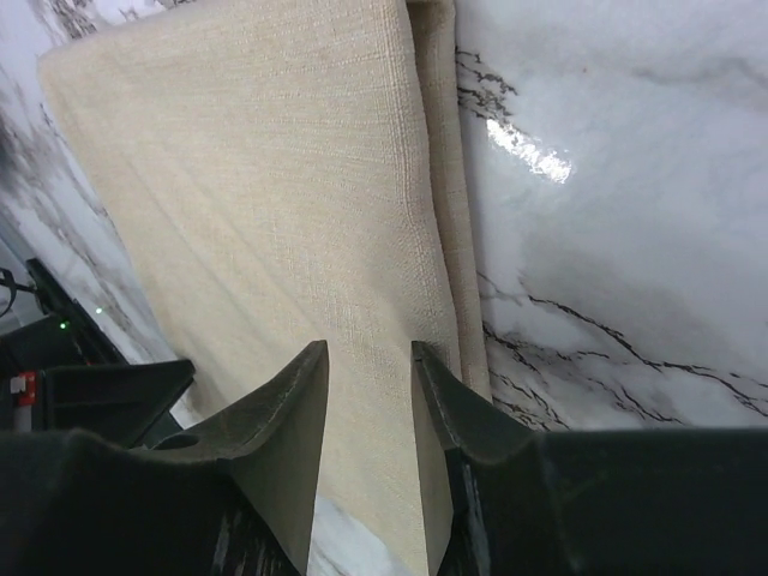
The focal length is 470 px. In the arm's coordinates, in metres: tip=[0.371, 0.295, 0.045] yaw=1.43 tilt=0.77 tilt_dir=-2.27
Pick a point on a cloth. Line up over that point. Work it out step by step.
Cloth: pixel (268, 147)
Where the gripper would land: (404, 327)
Offset right in the picture ~ -0.063 m
Offset up in the picture ~ 0.053 m
Picture right, in the arm's axes = (cos(yaw), sin(yaw)) = (cos(1.43), sin(1.43)) = (0.140, 0.990)
Picture up, in the arm's axes = (-sin(yaw), cos(yaw)) = (-0.990, 0.140)
Move = offset right * picture right + offset up * picture up = -0.063 * (0.140, 0.990) + 0.053 * (-0.990, 0.140) = (-0.061, -0.055) m
New position = tip + move = (0.371, 0.295) + (-0.061, -0.055) = (0.310, 0.240) m
Length of the move = sqrt((-0.061)**2 + (-0.055)**2) = 0.082 m
Lined up before the move (within 0.02 m)? 0.082 >= 0.02, so no
